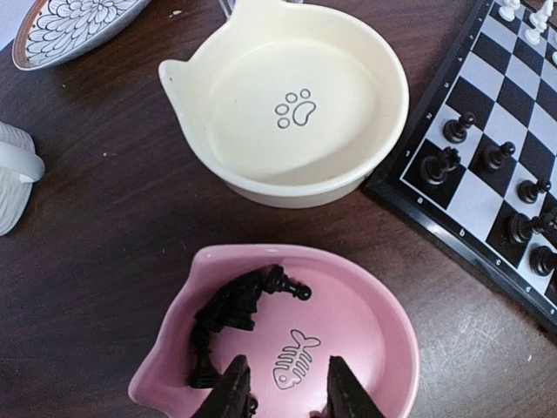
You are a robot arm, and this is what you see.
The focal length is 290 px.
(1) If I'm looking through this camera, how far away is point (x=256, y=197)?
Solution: The depth is 16.0 centimetres.
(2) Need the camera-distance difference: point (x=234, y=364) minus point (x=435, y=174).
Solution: Close to -5.9 centimetres.
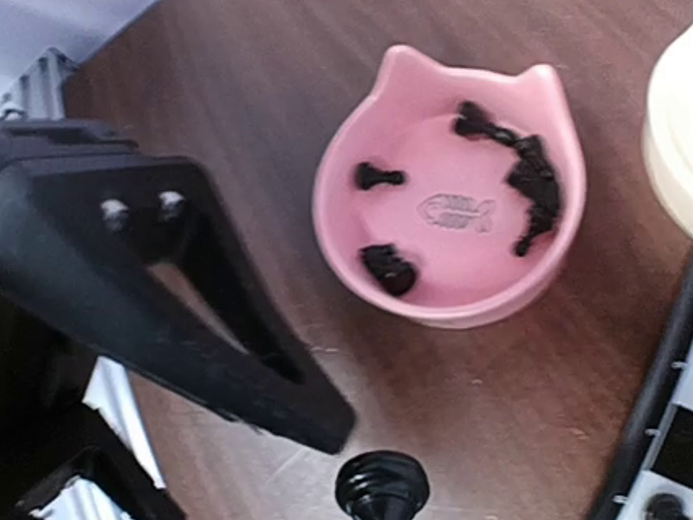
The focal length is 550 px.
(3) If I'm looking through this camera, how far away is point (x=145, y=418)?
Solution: The depth is 31.7 centimetres.
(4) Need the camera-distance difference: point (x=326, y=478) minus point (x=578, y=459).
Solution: Close to 4.0 centimetres.
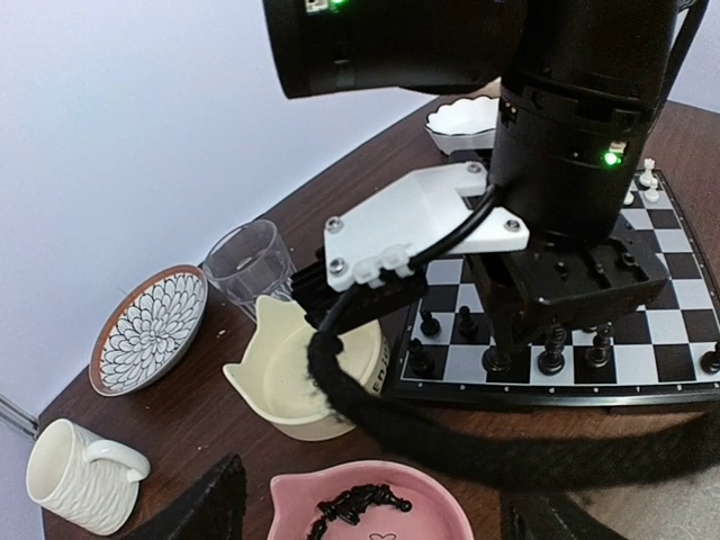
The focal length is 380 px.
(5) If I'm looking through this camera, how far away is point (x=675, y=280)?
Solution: The depth is 24.5 centimetres.
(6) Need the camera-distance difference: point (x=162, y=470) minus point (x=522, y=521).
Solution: Close to 22.6 centimetres.
